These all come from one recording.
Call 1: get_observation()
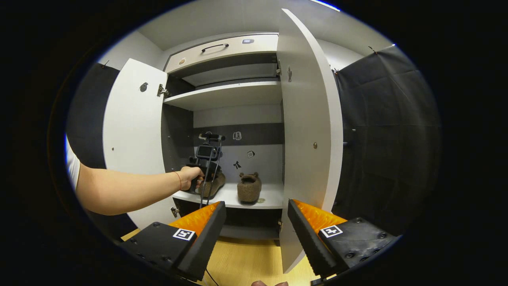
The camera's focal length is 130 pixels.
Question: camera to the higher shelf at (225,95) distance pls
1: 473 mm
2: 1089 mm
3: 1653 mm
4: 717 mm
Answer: 1

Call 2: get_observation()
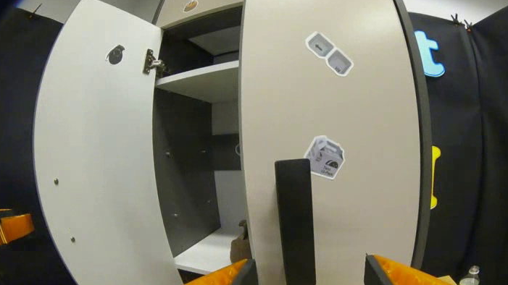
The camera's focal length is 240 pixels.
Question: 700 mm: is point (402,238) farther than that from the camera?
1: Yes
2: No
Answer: 2

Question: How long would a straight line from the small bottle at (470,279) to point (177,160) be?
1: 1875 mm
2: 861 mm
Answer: 2

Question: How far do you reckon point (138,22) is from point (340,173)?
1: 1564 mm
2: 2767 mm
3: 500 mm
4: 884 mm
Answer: 3

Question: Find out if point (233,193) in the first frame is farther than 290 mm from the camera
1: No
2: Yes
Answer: 2

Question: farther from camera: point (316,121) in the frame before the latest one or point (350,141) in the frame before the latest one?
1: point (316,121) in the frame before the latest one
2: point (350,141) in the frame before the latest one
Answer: 2

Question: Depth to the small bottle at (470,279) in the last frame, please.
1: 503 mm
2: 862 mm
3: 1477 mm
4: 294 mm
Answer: 4

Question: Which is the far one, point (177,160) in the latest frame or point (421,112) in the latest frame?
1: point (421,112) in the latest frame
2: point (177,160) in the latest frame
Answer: 2

